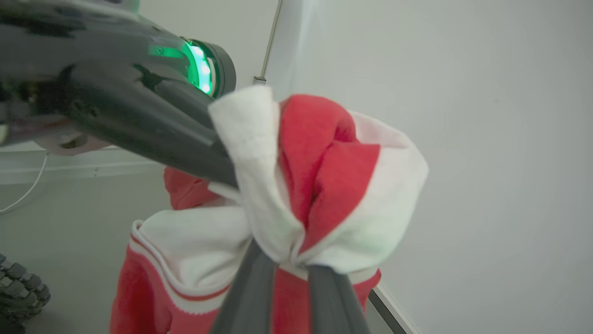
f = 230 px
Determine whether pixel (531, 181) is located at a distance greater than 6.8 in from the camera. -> yes
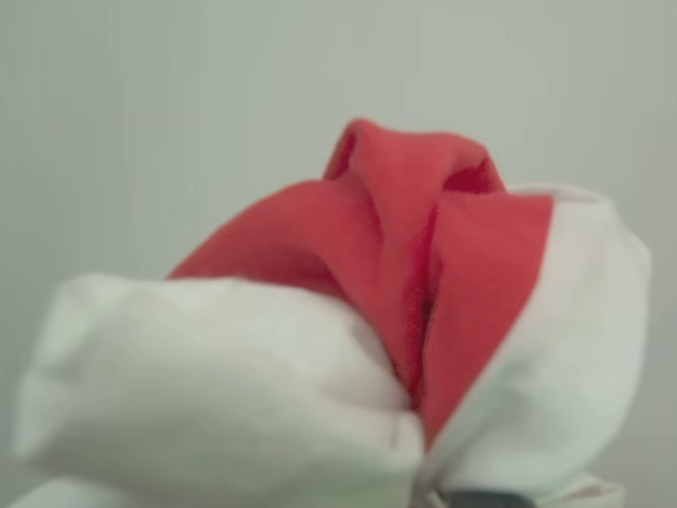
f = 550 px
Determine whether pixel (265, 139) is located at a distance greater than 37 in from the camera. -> no
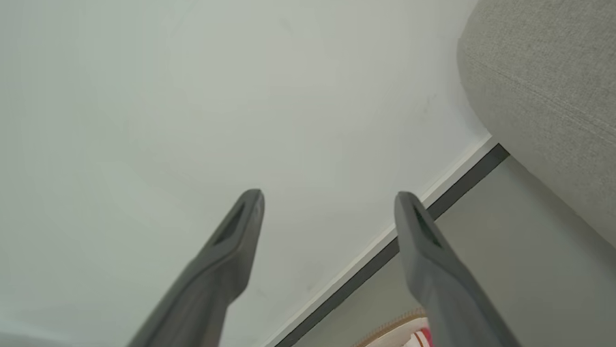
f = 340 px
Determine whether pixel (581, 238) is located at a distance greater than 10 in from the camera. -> yes
